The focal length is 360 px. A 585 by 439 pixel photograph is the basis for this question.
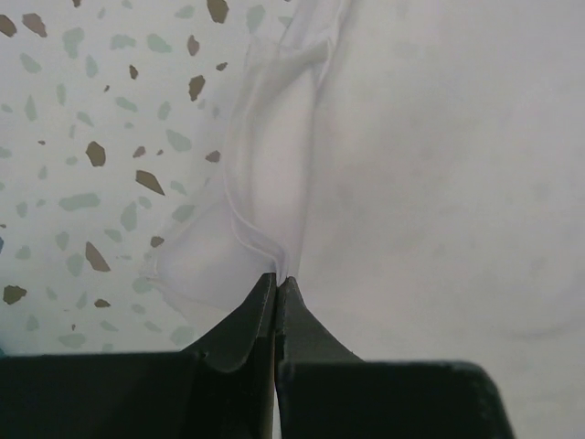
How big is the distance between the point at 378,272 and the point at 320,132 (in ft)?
0.375

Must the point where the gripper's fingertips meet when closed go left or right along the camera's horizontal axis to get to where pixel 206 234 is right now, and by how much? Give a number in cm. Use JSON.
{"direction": "left", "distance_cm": 6.0}

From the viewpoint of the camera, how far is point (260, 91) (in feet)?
0.806

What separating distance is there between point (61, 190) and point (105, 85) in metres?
0.086

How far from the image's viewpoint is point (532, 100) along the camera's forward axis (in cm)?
25.8

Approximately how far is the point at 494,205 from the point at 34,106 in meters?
0.353

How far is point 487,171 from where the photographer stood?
26.4 cm

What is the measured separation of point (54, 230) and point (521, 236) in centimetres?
35.9

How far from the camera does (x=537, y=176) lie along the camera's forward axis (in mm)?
264

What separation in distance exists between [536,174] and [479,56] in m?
0.097

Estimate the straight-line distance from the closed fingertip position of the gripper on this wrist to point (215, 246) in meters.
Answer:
0.123

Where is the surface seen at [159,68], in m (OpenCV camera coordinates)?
(-0.102, -0.113, 0.259)

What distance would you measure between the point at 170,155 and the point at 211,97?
5.3 centimetres

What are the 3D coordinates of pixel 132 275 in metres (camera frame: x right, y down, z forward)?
(-0.129, 0.041, 0.276)

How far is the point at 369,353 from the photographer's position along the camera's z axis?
0.918 ft

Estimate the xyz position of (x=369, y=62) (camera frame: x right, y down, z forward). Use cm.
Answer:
(5.2, -11.6, 25.7)

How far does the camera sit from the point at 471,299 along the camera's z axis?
274 millimetres

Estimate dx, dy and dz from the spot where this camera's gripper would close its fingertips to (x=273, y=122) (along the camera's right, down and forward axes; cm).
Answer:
(-0.9, -9.3, 9.5)

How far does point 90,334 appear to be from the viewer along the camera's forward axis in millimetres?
281

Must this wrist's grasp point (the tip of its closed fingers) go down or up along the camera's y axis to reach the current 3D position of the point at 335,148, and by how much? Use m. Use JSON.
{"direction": "up", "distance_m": 0.079}

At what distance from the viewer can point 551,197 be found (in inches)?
10.44

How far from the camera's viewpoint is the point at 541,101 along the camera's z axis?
0.846 ft
